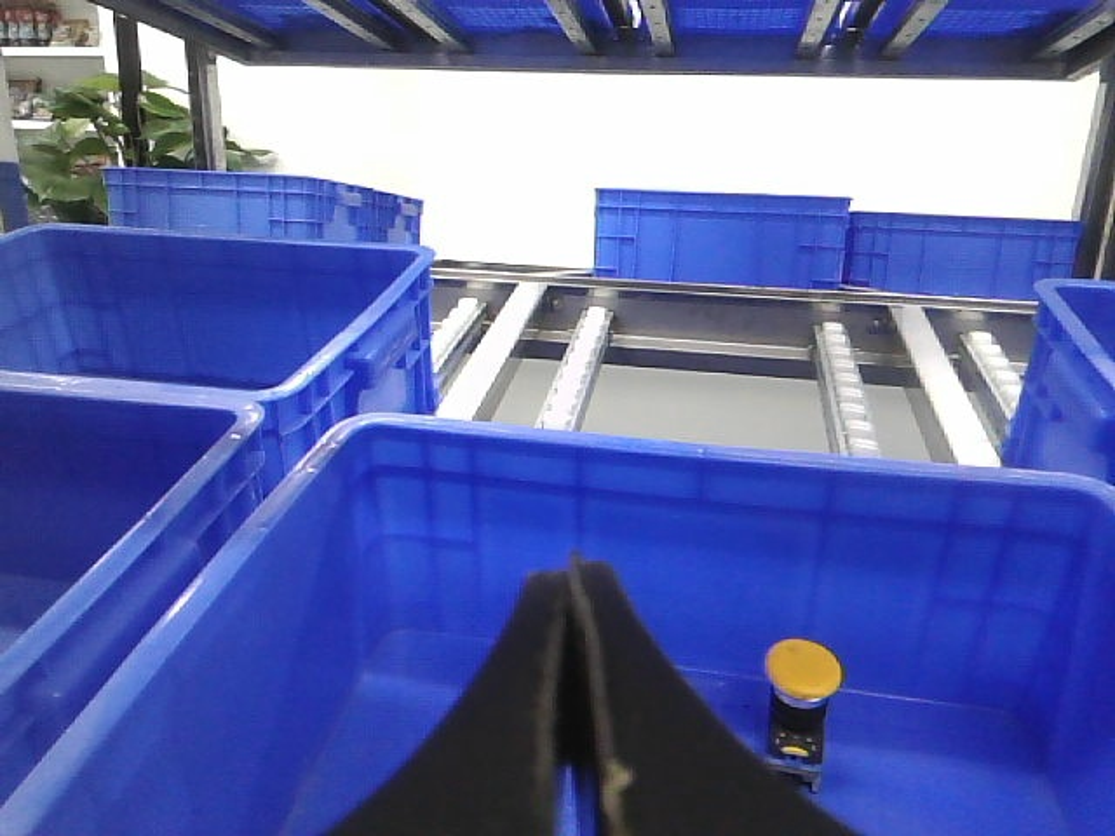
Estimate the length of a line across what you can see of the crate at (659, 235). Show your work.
True span ≈ 41.2 cm
Edge pixels: (597, 234), (844, 244)
Span in the image = √((844 - 597)² + (244 - 234)²) = 247 px
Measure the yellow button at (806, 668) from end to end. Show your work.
True span ≈ 3.8 cm
Edge pixels: (767, 668), (842, 668)
Span in the image = 842 - 767 = 75 px
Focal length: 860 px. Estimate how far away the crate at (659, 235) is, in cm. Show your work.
Depth = focal length · true span / span in the image = 860 · 41.2 / 247 = 143.4 cm
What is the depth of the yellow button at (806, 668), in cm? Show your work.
Depth = focal length · true span / span in the image = 860 · 3.8 / 75 = 43.6 cm
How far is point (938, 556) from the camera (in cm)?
47.5
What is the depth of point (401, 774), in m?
0.070
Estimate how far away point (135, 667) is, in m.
0.336
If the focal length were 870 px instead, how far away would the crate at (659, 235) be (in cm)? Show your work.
Depth = focal length · true span / span in the image = 870 · 41.2 / 247 = 145.1 cm
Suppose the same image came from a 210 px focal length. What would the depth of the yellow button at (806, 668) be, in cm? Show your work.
Depth = focal length · true span / span in the image = 210 · 3.8 / 75 = 10.6 cm
